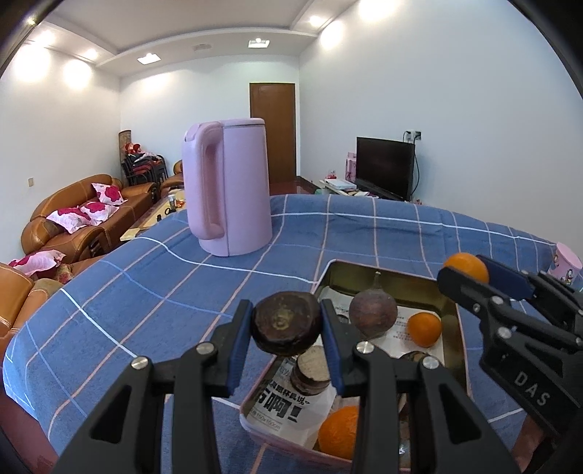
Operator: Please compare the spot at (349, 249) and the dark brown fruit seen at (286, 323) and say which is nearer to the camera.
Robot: the dark brown fruit seen at (286, 323)
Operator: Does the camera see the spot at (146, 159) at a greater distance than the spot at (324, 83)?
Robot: yes
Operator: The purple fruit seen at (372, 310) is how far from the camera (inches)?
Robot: 7.3 in
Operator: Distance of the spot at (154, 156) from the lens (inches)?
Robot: 123.8 in
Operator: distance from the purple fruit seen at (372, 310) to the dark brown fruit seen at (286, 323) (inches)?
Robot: 4.6 in
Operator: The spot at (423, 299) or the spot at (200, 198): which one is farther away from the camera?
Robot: the spot at (200, 198)
